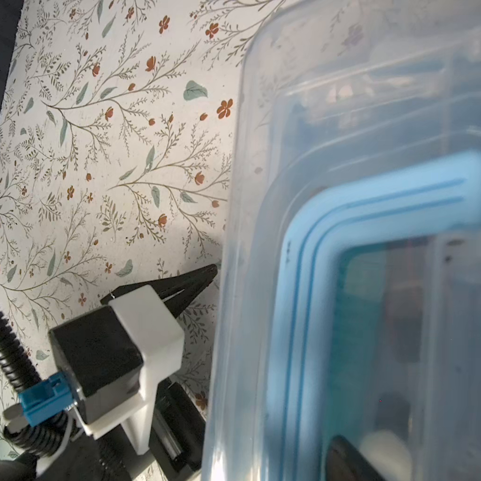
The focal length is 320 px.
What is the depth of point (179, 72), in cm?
31.7
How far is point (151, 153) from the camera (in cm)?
32.7
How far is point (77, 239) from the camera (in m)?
0.387
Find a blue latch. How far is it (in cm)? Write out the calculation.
Pixel: (45, 400)
Endpoints: (38, 383), (55, 414)
Apparent size = √((55 − 38)² + (414 − 383)²) = 35 px
True size ≈ 1.3 cm
Depth = focal length × true size / apparent size = 320 × 1.3 / 35 = 11.9 cm
